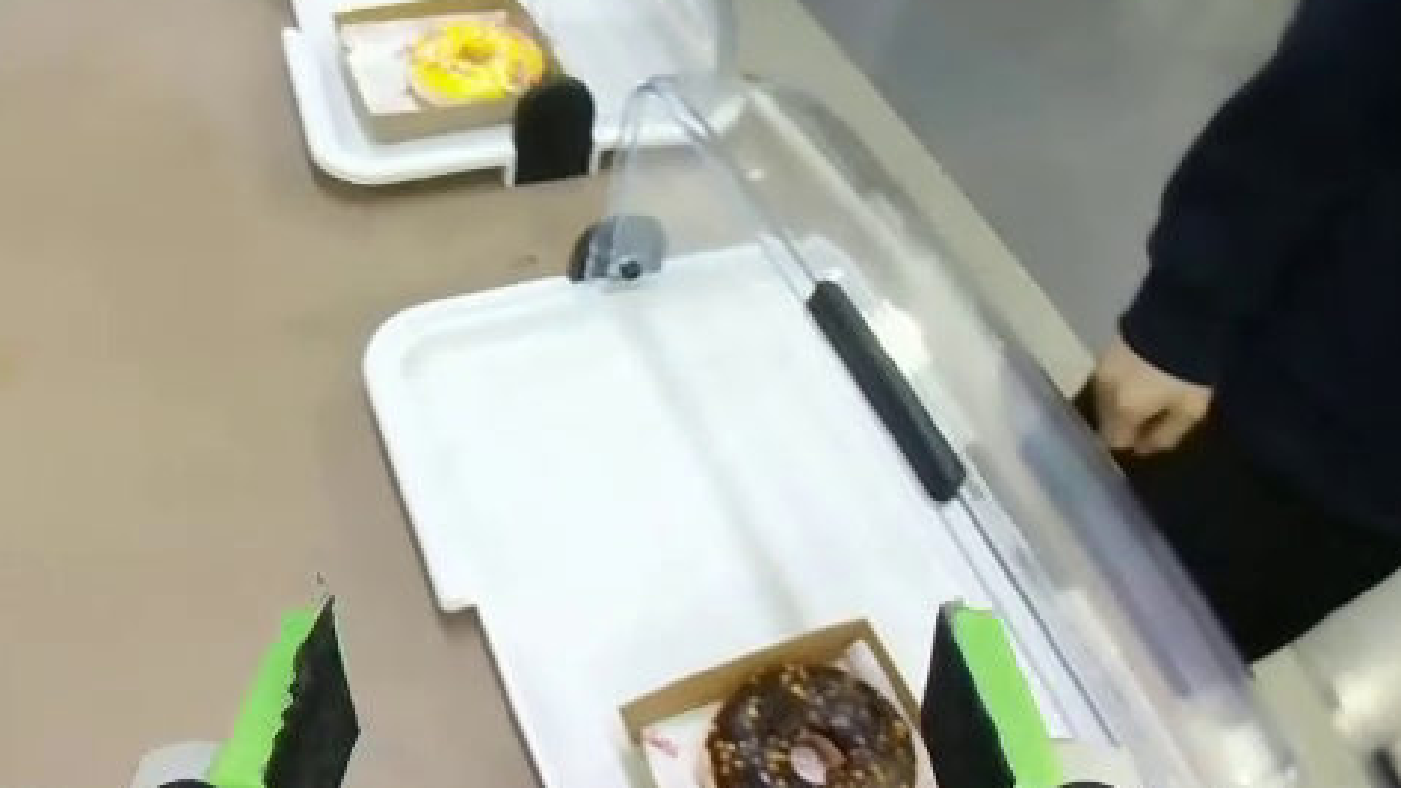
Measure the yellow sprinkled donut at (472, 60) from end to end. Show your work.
Physical span ≈ 9.3 cm
Edge pixels: (410, 63), (543, 63)
Span in the image = 543 - 410 = 133 px
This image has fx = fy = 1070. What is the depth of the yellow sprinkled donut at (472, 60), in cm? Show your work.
Depth = focal length × physical span / span in the image = 1070 × 9.3 / 133 = 74.8 cm
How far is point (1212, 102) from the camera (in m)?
2.720
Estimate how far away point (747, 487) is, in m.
0.557
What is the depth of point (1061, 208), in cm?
225.3
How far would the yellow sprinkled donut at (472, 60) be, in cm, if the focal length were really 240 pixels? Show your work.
Depth = focal length × physical span / span in the image = 240 × 9.3 / 133 = 16.8 cm
